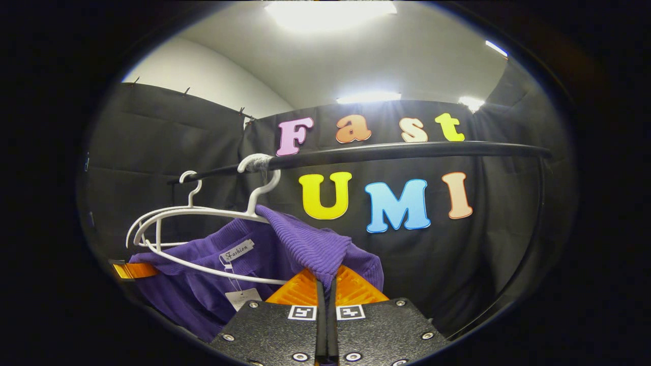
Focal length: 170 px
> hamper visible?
no
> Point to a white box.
not in view
